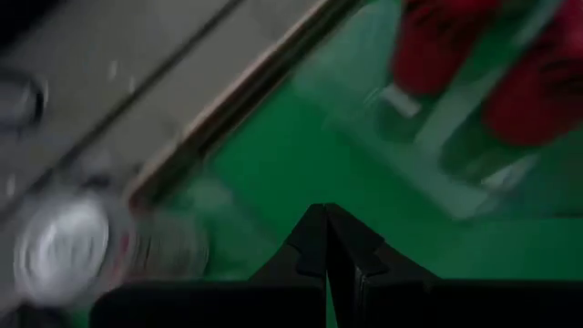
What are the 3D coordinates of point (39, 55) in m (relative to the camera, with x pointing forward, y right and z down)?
(1.696, -1.476, -0.650)

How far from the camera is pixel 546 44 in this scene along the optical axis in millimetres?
178

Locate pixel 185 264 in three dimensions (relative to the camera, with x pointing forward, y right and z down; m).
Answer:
(0.226, -0.083, 0.075)

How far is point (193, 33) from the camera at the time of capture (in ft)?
5.067

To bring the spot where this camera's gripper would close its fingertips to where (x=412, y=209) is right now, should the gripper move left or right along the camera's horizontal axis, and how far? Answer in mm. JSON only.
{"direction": "right", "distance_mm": 93}

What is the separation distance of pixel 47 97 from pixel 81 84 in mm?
205

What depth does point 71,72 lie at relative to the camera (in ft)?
5.289

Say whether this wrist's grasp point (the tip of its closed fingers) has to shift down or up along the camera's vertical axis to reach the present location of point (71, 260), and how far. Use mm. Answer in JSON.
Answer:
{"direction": "down", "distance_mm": 31}

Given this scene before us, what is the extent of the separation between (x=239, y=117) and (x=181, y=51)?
1424 millimetres

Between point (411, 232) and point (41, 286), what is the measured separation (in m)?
0.252

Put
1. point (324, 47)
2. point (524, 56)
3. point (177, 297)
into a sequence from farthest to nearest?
point (324, 47) → point (524, 56) → point (177, 297)

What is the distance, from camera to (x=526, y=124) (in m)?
0.220

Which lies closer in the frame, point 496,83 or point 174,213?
point 496,83

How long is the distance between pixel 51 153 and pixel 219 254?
166.1 centimetres

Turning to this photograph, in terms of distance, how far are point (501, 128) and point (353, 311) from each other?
0.801 ft

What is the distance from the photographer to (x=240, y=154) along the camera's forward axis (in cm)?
30.0

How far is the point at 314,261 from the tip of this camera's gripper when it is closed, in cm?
4.6

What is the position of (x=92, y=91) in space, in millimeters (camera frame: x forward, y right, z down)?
(1540, -1061, -398)

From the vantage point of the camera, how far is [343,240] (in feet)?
0.246

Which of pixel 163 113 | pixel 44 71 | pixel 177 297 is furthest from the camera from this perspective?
pixel 44 71

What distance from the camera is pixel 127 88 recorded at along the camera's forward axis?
1.505 metres

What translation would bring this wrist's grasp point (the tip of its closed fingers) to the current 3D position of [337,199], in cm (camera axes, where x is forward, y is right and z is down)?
(16.1, 3.0, 1.0)

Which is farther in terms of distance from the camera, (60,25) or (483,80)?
(60,25)

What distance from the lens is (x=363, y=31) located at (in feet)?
1.062

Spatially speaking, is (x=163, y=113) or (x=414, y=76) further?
(x=163, y=113)

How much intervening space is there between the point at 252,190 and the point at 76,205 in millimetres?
146

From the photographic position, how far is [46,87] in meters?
1.610
